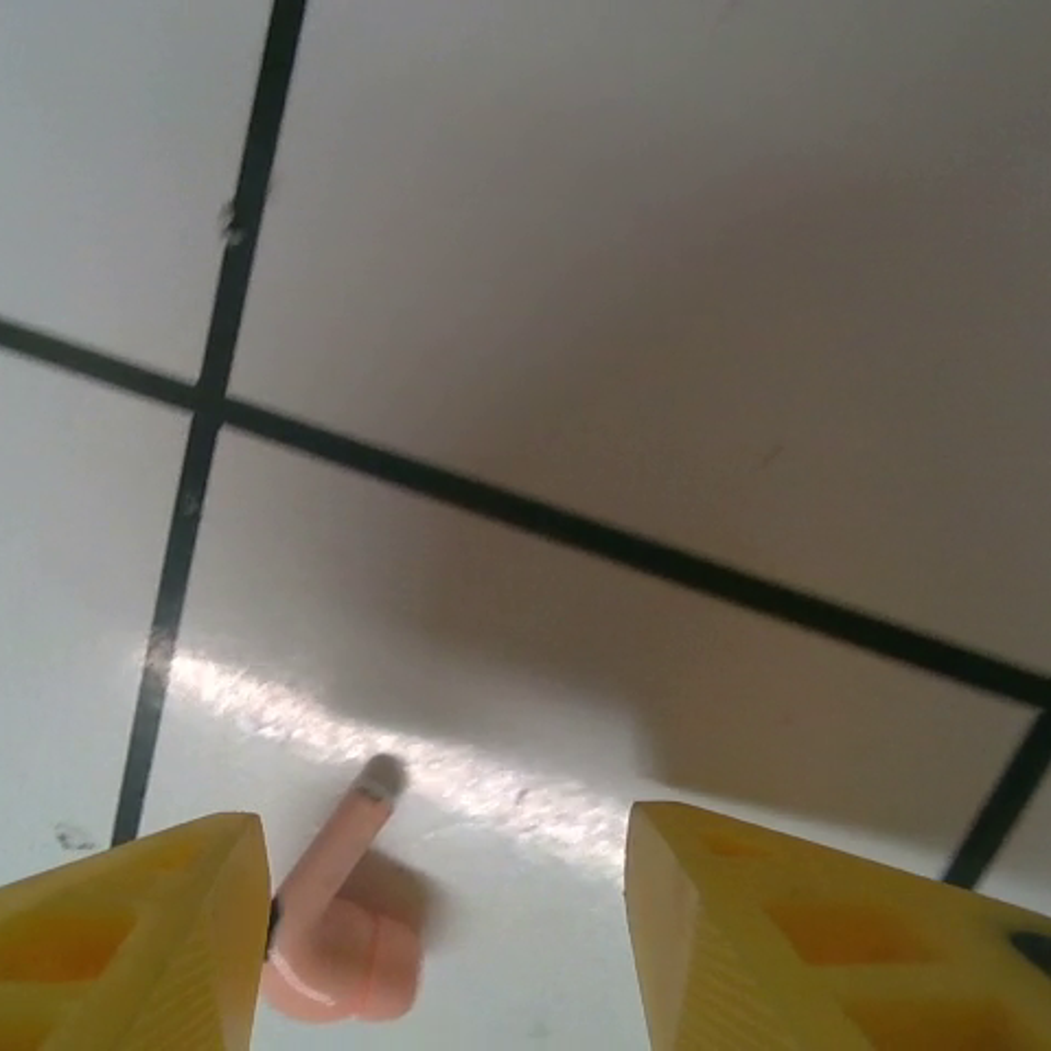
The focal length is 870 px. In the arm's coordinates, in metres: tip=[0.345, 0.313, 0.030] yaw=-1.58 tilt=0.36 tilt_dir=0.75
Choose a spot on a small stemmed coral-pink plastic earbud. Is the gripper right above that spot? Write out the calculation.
Small stemmed coral-pink plastic earbud: pixel (344, 962)
Spot straight below the gripper: (475, 782)
Error right in the image ≈ -0.015 m
Error up in the image ≈ -0.022 m
Image right, in the arm's axes = (cos(yaw), sin(yaw)) = (cos(-1.58), sin(-1.58)) = (-0.009, -1.000)
Image up, in the arm's axes = (-sin(yaw), cos(yaw)) = (1.000, -0.009)
Move = error right × image right + error up × image up = -0.015 × (-0.009, -1.000) + (-0.022) × (1.000, -0.009) = (-0.022, 0.015) m
Goal = tip + move = (0.345, 0.313) + (-0.022, 0.015) = (0.323, 0.328) m
Length of the move = √((-0.022)² + 0.015²) = 0.027 m
Lined up (within 0.02 m)? 0.027 ≥ 0.02, so no
